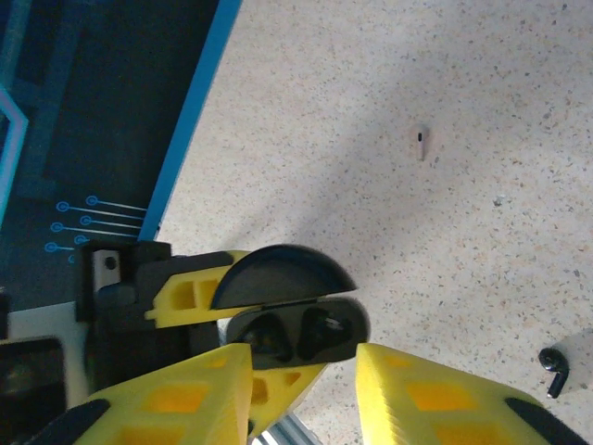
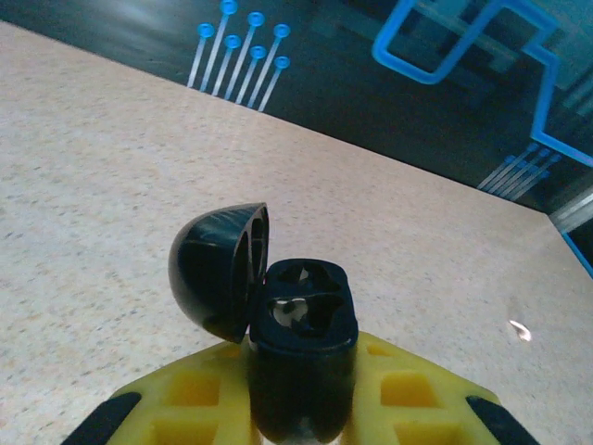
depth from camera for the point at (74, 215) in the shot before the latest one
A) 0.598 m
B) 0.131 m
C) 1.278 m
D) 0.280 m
A
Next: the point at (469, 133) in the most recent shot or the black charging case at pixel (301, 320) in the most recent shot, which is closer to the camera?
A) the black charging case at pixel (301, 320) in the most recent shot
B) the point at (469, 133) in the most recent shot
A
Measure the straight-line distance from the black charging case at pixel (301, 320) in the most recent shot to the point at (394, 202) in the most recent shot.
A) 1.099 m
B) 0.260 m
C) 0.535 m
C
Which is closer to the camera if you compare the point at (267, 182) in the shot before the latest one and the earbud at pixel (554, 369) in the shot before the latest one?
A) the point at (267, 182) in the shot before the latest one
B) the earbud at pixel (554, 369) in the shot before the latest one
B
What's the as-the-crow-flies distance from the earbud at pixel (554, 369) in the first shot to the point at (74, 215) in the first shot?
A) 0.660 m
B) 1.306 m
A
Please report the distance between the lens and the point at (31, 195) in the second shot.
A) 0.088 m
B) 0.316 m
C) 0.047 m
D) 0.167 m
B
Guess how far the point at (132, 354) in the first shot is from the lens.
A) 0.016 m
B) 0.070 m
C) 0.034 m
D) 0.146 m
D
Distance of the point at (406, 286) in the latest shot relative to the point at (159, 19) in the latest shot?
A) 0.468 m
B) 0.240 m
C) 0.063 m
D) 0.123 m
A
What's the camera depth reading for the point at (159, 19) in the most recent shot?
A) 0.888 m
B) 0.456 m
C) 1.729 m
B
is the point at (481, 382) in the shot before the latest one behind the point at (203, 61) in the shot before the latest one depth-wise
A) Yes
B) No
B
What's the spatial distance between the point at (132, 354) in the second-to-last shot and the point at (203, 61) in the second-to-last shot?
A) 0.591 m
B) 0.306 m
A
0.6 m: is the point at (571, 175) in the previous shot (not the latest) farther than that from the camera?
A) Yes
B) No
B
